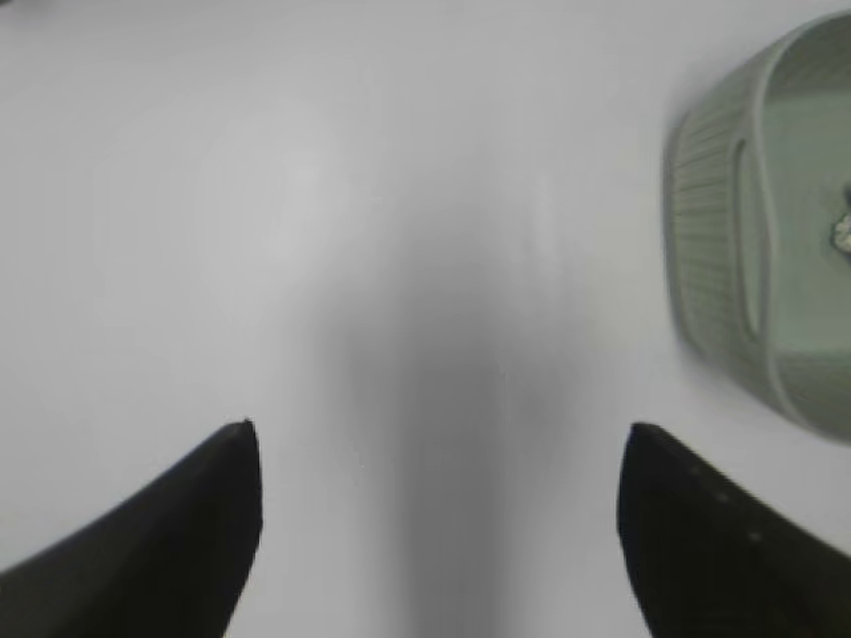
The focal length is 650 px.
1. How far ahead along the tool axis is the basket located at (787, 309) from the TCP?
About 17.6 cm
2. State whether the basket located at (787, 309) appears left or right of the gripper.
Right
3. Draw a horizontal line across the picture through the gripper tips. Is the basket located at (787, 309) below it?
No
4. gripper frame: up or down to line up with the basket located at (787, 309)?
Down
